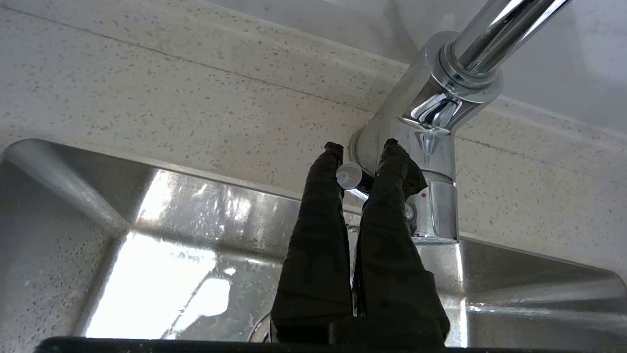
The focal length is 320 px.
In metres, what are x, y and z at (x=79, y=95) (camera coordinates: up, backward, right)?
(0.054, -0.200, -0.147)

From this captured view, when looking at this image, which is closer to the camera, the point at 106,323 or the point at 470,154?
the point at 470,154

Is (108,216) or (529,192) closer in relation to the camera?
(529,192)

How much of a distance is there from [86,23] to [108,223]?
176 millimetres

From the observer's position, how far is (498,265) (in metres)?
0.273

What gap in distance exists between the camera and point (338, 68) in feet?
0.773

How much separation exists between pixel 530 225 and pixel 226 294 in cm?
30.6

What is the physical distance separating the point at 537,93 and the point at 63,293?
1.387ft

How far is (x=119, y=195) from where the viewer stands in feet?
0.849

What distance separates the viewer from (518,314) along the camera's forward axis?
36.8cm

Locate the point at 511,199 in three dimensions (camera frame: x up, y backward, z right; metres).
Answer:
(-0.013, -0.241, 0.148)

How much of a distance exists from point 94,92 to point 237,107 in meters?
0.089

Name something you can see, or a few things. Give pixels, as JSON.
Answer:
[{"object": "faucet lever", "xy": [349, 176]}]

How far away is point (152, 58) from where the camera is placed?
21.7 cm

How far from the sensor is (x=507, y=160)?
0.812ft

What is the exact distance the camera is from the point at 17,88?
0.632ft

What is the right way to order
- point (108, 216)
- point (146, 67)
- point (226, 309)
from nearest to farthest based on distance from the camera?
point (146, 67)
point (108, 216)
point (226, 309)

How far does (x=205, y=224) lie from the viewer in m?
0.307
